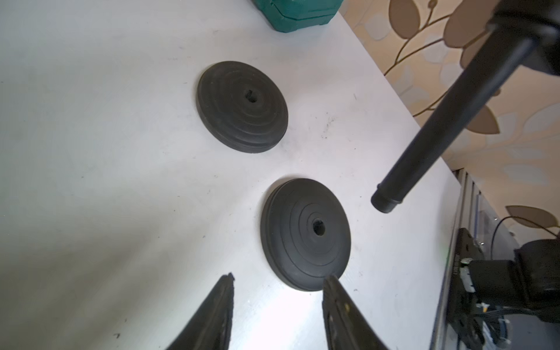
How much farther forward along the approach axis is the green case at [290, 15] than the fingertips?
12.4 in or so.
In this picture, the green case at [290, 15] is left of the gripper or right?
The green case at [290, 15]? right.
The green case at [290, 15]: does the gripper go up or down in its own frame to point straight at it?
Move up.
